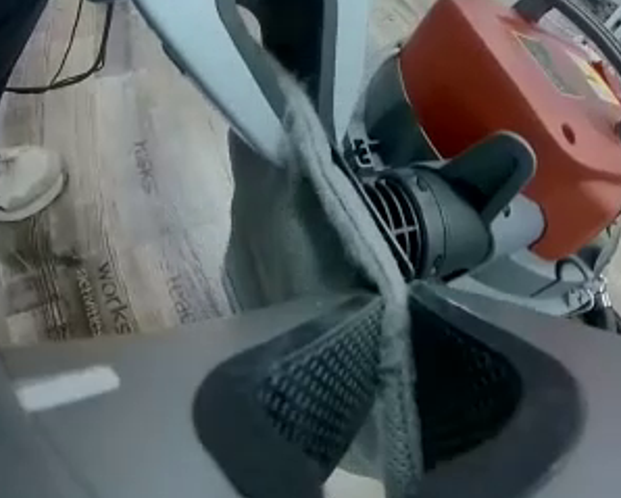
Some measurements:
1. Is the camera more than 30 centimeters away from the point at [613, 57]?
no
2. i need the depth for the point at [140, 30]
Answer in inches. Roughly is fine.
23 inches
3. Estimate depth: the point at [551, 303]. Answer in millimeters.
221 millimeters
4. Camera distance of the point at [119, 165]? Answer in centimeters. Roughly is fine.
51 centimeters
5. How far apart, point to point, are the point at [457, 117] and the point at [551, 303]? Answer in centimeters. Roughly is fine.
18 centimeters
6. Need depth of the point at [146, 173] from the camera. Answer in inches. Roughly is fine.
20 inches
